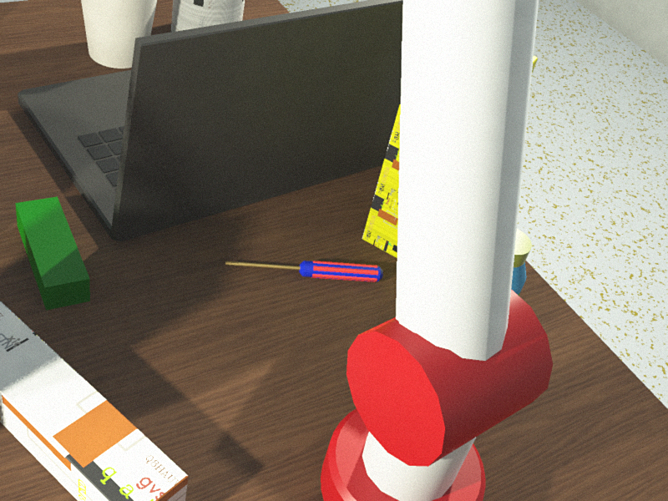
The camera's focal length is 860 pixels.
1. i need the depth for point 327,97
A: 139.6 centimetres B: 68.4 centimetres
B
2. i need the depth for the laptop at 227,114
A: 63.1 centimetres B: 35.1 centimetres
A
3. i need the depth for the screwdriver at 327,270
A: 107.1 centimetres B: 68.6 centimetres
B
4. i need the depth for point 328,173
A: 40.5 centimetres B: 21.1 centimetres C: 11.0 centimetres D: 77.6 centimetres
D
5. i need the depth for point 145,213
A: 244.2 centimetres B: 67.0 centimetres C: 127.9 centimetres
B
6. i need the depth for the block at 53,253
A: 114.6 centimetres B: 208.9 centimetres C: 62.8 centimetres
C
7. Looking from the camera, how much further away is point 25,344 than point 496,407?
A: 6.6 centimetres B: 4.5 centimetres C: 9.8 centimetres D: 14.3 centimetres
C
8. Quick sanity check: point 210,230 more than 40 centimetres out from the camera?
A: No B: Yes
B
